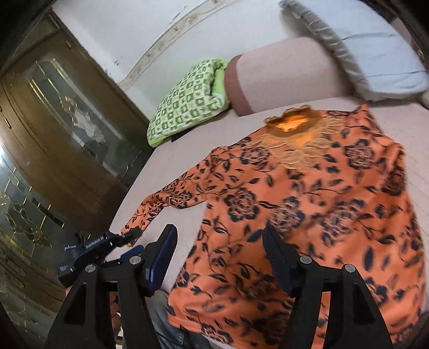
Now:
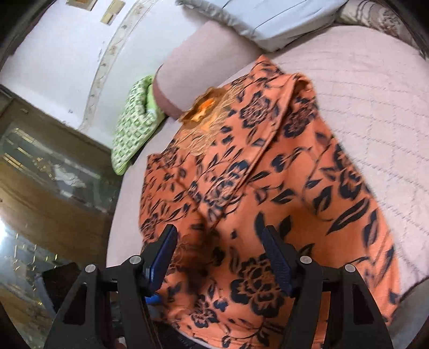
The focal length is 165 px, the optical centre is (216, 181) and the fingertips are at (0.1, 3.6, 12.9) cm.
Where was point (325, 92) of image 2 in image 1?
[410, 166]
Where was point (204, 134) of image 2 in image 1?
[297, 150]
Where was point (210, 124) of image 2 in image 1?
[304, 143]
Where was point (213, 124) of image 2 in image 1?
[309, 144]
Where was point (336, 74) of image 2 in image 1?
[417, 155]
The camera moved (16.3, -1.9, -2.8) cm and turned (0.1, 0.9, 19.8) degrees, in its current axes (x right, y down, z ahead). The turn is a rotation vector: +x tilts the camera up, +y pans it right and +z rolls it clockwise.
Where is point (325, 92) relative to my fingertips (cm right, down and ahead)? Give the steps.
In image 1: (410, 166)
Lens distortion: too large to triangulate
Depth by eye ~ 16.3 cm
Right of the camera ~ 14.8 cm
Down from the camera ~ -12.0 cm
Offset = (right, down, depth) - fingertips = (14.8, -12.0, 16.3) - (0.1, 3.6, 12.9) = (14.7, -15.6, 3.4) cm
Between the fingers? no
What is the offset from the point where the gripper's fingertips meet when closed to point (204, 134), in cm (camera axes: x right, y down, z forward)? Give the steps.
In image 1: (297, 150)
Lens distortion: too large to triangulate
Depth by eye ~ 34.1 cm
Right of the camera ~ -2.4 cm
Down from the camera ~ -9.9 cm
Offset = (right, down, depth) - fingertips = (-2.4, -9.9, 34.1) - (0.1, 3.6, 12.9) = (-2.5, -13.5, 21.2) cm
Between the fingers? no
